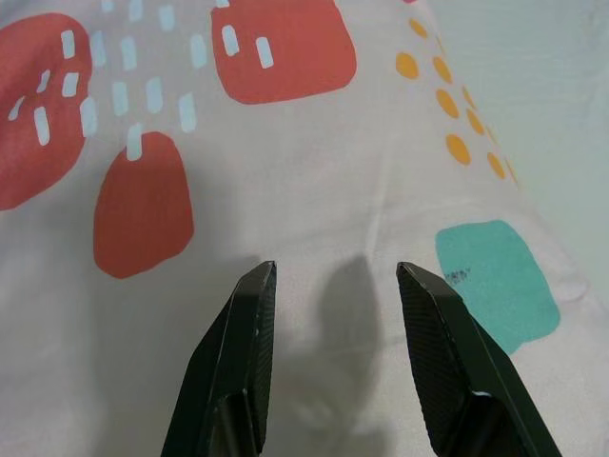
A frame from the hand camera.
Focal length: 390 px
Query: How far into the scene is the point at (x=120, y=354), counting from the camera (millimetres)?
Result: The point at (x=120, y=354) sits about 139 mm away.
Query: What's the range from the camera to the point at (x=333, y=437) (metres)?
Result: I'd estimate 0.129 m.
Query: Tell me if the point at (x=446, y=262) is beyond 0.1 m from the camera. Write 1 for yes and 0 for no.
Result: 1
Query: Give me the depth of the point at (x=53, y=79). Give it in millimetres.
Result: Somewhere near 186 mm.
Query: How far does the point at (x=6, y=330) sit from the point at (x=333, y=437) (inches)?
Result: Roughly 5.0 in in a straight line.
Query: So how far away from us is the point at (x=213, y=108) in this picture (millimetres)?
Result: It's about 175 mm away.
